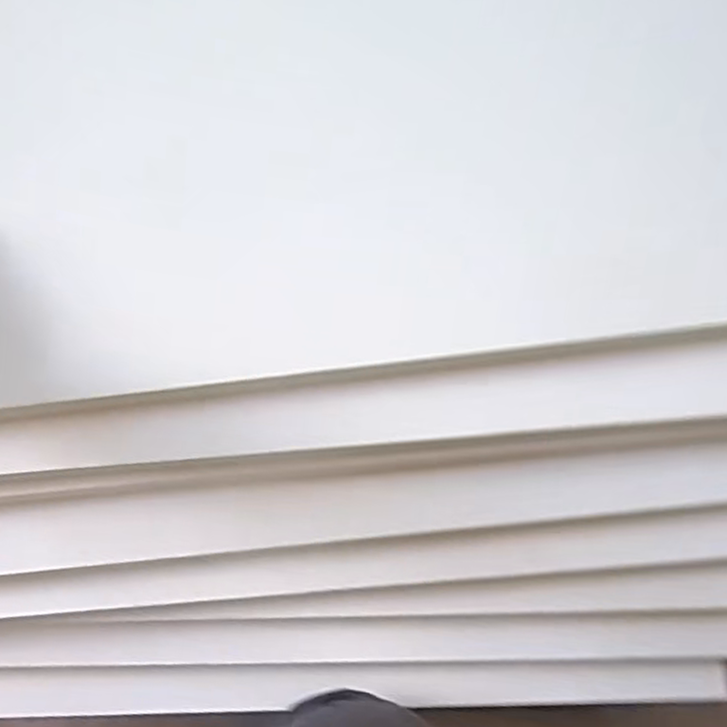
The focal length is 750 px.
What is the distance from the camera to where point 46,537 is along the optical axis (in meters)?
0.611

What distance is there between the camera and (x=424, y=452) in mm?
697

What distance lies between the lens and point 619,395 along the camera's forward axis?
28.24 inches

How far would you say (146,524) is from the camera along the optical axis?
25.87 inches

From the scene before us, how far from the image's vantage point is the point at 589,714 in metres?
0.789

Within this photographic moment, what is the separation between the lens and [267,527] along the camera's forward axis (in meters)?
0.697

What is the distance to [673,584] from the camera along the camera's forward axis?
0.690m
